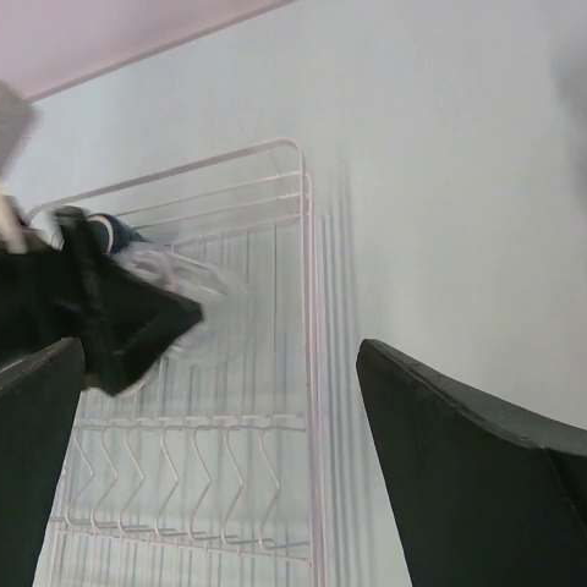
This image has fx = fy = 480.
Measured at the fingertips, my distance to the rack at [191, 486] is 34.1 centimetres.
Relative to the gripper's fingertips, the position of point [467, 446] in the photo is lower.
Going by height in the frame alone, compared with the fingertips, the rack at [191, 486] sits lower.
